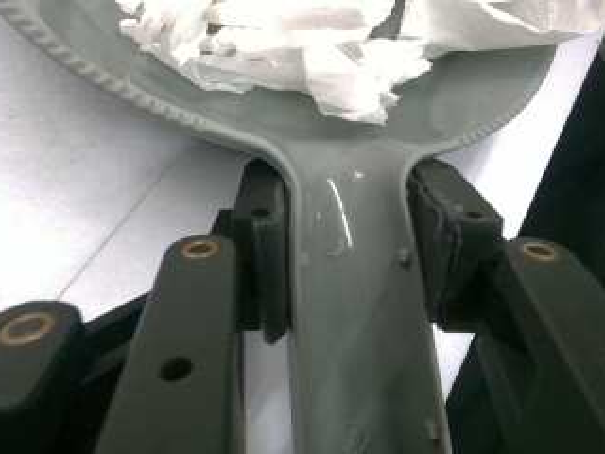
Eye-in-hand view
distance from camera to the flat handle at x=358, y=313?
Around 85 mm
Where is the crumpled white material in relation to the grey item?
In its wide, shallow part
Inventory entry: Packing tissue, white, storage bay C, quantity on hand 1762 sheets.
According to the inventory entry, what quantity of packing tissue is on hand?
1762 sheets
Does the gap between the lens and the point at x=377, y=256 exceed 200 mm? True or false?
False
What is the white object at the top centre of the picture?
It is crumpled white material that resembles tissue paper.
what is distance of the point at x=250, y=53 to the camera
Around 106 mm
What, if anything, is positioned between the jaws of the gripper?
The grey handle of a dustpan-like item
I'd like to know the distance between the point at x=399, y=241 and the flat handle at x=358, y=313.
Around 19 mm
